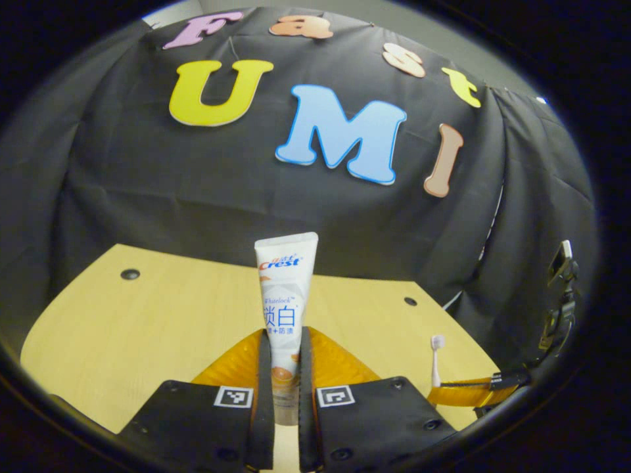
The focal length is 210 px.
Depth of the surface at column 428, row 315 from the viewer? Give it in cm. A rough figure will do. Say it as you would aloud.
forty-five centimetres
Tell me how far into the scene the surface at column 369, row 129 sits, measured from the camera. Give it in cm. A rough figure will do. Say it as you would aloud.
forty-three centimetres
Quick one: depth of the surface at column 299, row 224? Give it in cm. A rough figure will do. Say it as you would aloud.
fifty-one centimetres
Which one's further back, the surface at column 154, row 336 or the surface at column 433, row 170?
the surface at column 433, row 170
Please tell me the depth of the surface at column 285, row 148 as seen from the camera. Give it in cm. A rough figure will do. Say it as you would aloud.
forty-two centimetres
Give me the range from the camera to the surface at column 438, row 349. Give it in cm. A rough figure will do. Say it as you would aloud.
thirty-three centimetres
In the actual world, the surface at column 428, row 315 is how far from the surface at column 369, row 129? Give it in cm. A rough figure will do. Say it as you would aloud.
fifty-three centimetres
